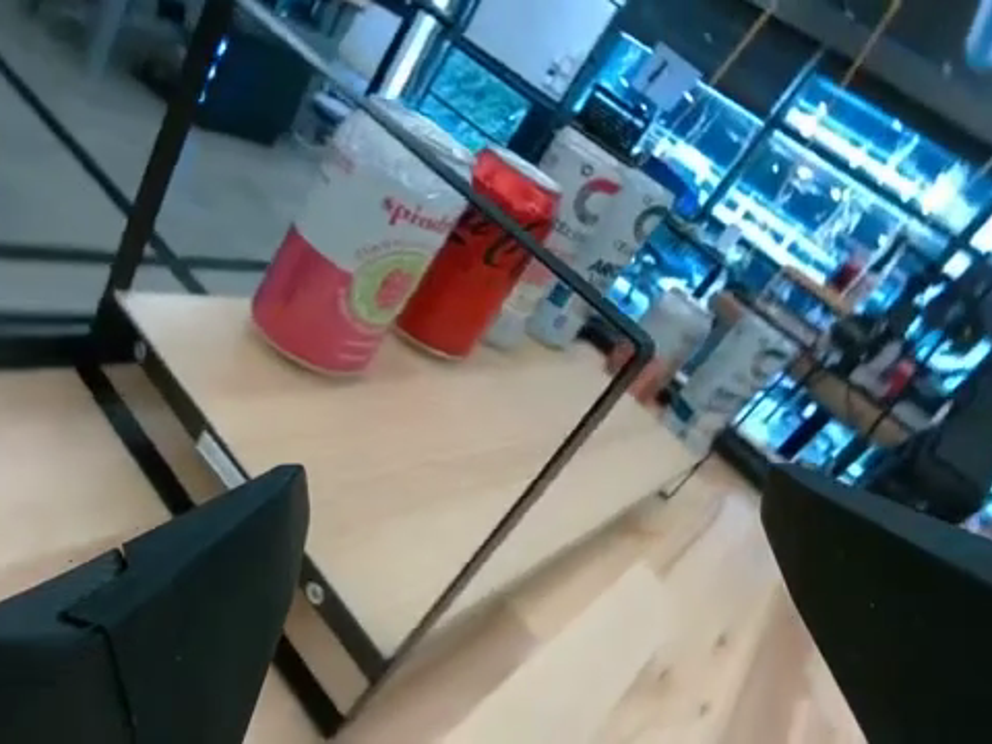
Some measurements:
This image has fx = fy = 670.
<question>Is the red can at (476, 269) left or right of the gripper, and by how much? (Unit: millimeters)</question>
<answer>10 left</answer>
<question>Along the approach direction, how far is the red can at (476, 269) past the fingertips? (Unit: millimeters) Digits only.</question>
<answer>294</answer>
